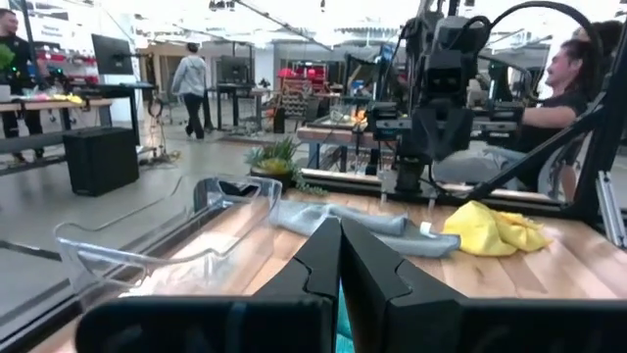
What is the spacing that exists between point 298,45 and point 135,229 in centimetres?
331.8

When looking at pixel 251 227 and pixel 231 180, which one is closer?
pixel 251 227

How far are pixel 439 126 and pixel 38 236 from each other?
2.87 m

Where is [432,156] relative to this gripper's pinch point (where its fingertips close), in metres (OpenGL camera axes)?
(0.156, 0.052, -0.341)

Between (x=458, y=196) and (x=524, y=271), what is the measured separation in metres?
0.27

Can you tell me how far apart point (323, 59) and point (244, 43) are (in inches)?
45.72

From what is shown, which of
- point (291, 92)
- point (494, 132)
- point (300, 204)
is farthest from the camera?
point (291, 92)

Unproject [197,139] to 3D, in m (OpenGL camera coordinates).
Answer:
(-1.843, 0.620, -4.922)

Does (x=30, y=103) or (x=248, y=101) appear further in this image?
(x=248, y=101)

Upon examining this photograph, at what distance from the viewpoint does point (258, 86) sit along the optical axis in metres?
4.66

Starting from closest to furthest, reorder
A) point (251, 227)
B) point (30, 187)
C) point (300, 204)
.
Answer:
point (251, 227), point (300, 204), point (30, 187)

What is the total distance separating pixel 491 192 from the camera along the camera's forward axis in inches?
27.71

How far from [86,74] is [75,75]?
0.19 meters

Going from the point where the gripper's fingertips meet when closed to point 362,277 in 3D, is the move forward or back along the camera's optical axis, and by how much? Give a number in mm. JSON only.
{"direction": "back", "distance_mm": 36}

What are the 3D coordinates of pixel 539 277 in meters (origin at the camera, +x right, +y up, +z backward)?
(0.328, -0.143, -0.461)

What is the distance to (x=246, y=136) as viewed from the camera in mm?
4839

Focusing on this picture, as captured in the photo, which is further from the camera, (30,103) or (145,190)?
(145,190)

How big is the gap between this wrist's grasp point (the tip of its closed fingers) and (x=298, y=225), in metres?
0.47

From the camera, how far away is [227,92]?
4.67m

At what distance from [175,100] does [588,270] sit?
504.3 cm

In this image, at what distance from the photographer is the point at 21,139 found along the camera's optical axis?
3.00 m

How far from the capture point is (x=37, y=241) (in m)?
2.19

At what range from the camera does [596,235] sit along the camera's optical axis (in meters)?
0.61

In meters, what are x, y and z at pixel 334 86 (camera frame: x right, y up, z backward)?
(0.252, 1.258, -4.304)

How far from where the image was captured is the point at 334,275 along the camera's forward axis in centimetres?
6.6

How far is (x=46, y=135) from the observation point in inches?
124.88

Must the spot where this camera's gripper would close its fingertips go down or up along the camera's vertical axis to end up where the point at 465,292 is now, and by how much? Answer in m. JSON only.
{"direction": "down", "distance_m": 0.132}
